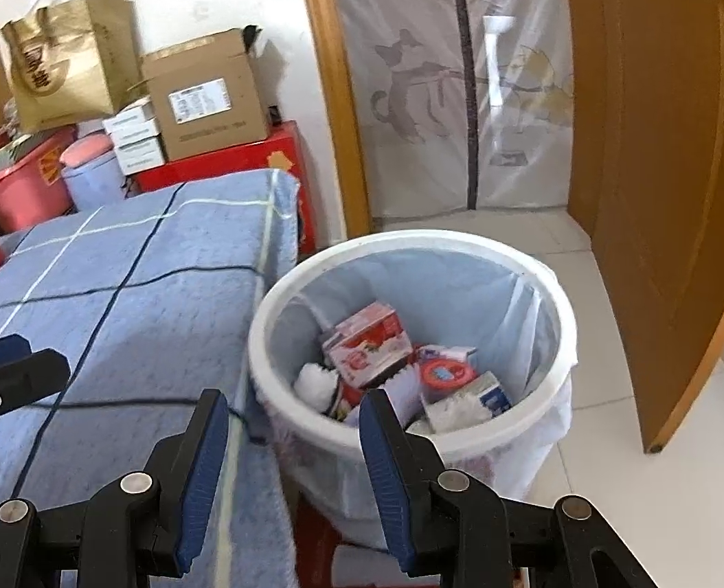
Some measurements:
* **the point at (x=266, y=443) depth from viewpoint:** 273 millimetres
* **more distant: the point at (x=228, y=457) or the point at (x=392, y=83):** The point at (x=392, y=83)
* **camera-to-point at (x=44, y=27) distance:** 574 millimetres
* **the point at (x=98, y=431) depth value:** 232 millimetres
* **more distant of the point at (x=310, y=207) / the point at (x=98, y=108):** The point at (x=310, y=207)
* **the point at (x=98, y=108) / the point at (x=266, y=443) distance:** 888 millimetres
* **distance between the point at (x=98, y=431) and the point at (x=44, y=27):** 892 millimetres
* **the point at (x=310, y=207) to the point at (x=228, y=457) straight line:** 855 millimetres
